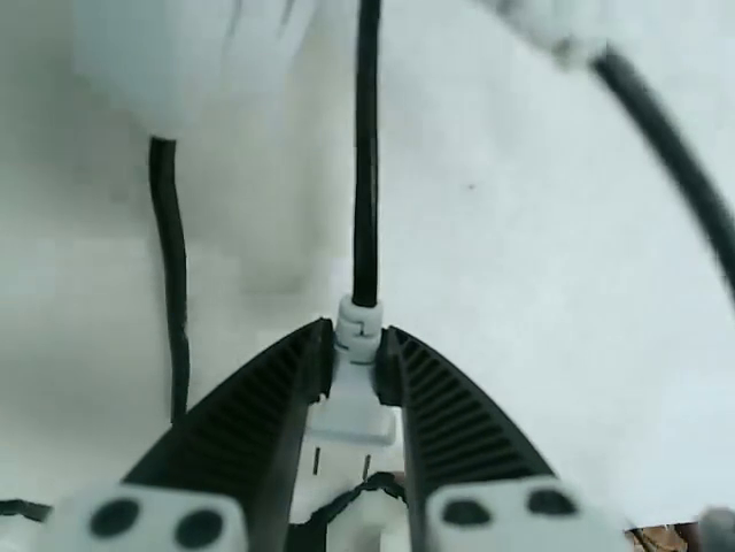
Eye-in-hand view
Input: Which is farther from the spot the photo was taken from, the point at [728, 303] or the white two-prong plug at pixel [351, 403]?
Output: The point at [728, 303].
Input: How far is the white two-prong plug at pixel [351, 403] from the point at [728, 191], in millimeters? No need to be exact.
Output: Around 107 mm.
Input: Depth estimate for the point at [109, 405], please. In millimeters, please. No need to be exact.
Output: Around 193 mm.
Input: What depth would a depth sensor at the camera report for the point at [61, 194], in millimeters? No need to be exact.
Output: Around 126 mm.
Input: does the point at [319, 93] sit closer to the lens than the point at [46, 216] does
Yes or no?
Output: Yes.
